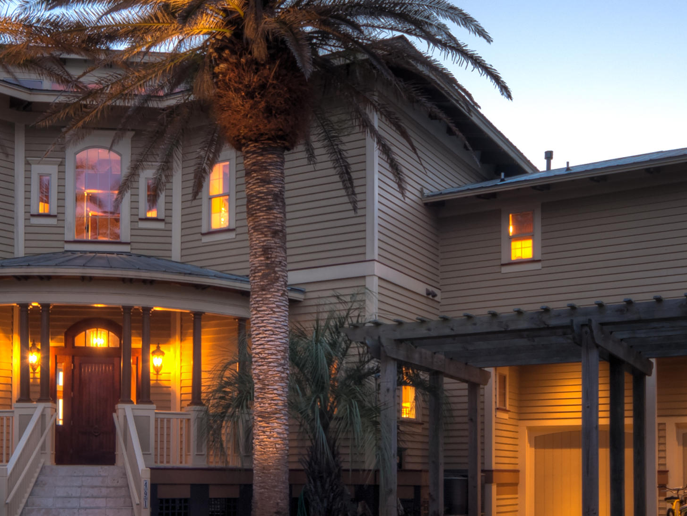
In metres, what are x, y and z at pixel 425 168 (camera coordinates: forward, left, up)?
(19.74, -1.54, 1.70)

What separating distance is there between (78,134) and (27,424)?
214 inches

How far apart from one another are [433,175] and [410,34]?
22.2 feet

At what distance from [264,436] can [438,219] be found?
840 cm

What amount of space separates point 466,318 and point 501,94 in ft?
10.4

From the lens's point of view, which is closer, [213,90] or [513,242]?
[213,90]

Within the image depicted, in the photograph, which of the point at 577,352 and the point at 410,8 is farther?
the point at 577,352

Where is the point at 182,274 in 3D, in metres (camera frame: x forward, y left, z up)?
(16.12, 2.57, -0.26)

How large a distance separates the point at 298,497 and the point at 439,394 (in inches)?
109

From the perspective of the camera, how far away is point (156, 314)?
1846 centimetres

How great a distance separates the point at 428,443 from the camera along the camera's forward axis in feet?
57.4

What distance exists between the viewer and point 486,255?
19805mm

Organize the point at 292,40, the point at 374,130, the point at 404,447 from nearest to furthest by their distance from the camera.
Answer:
the point at 292,40 < the point at 374,130 < the point at 404,447

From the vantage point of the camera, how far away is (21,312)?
15796mm

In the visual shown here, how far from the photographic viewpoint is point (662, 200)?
1829cm

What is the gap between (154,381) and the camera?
60.2 ft

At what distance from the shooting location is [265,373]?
13.0 metres

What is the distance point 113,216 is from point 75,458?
4646mm

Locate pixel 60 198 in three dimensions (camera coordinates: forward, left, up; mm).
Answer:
(19067, 5393, 1146)

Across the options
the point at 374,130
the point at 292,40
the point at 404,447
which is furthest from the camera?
the point at 404,447

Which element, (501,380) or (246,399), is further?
(501,380)

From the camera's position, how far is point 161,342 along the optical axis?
18429 mm

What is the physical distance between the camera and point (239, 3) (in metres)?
12.5
